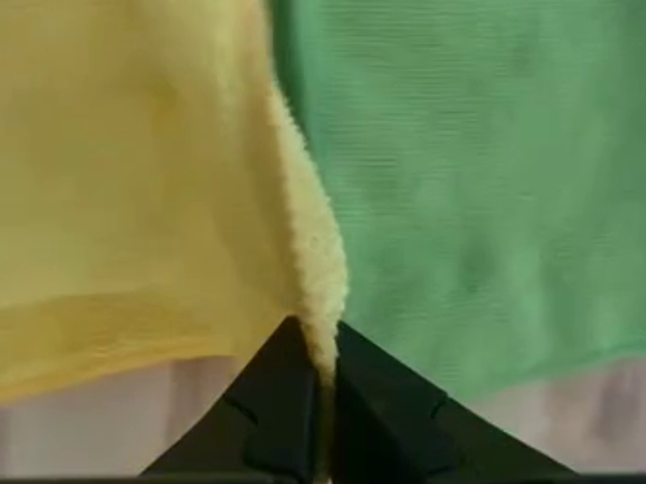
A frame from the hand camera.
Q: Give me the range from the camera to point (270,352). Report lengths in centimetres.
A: The camera is 9.0 cm from point (270,352).
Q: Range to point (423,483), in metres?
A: I'd say 0.059 m.
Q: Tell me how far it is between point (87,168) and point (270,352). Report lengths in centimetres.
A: Just about 9.4 cm.
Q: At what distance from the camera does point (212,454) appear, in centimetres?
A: Maybe 6.1 cm.
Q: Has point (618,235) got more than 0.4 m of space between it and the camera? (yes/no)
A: No.
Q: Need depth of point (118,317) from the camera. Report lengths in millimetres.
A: Roughly 166 mm from the viewpoint.
